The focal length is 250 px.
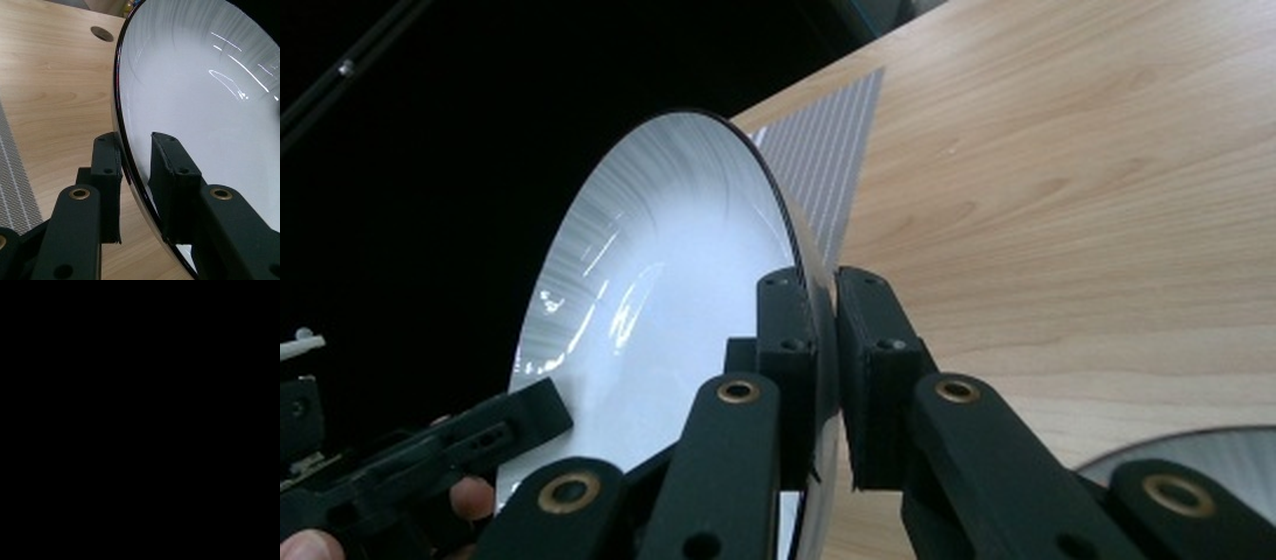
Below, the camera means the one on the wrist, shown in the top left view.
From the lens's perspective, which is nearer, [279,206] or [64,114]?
[279,206]

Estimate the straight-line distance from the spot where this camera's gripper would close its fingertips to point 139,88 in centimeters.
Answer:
3.8

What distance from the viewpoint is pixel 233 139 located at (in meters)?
0.173

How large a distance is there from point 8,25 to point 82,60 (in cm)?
11.6

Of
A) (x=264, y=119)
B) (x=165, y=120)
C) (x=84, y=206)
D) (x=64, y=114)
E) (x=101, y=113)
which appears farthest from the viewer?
(x=101, y=113)

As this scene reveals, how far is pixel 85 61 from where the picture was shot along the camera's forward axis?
1.288 ft

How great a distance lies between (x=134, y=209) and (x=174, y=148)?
0.191 metres

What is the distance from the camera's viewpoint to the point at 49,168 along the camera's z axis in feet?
0.795

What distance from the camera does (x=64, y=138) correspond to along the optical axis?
10.85 inches

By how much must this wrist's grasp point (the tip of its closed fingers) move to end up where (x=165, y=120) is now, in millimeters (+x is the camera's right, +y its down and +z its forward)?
(16, -18, 26)

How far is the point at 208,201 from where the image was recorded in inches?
2.70

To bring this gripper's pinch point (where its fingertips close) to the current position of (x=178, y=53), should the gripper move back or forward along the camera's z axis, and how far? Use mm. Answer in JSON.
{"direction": "forward", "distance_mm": 53}

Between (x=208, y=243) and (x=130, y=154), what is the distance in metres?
0.037

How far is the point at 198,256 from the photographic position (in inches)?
2.89

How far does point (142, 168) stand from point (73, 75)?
0.928ft

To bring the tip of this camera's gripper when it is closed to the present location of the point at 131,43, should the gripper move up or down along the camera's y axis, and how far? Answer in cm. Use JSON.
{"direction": "up", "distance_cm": 5.6}

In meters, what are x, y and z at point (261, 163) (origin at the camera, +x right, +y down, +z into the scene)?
(0.080, 0.016, 0.177)

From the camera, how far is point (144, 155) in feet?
0.377

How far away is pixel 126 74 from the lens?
0.404 feet

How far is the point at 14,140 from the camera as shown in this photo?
24.0cm

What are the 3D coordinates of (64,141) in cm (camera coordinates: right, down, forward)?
(-8.3, 0.2, 27.2)

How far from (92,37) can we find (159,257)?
0.375 metres

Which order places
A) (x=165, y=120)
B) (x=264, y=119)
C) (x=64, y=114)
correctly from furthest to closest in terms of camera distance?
1. (x=64, y=114)
2. (x=264, y=119)
3. (x=165, y=120)

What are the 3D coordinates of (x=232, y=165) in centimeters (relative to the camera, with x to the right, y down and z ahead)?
(5.7, 1.6, 16.4)

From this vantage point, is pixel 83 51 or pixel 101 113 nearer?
pixel 101 113

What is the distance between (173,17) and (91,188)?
0.434 ft

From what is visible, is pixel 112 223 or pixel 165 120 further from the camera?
pixel 165 120
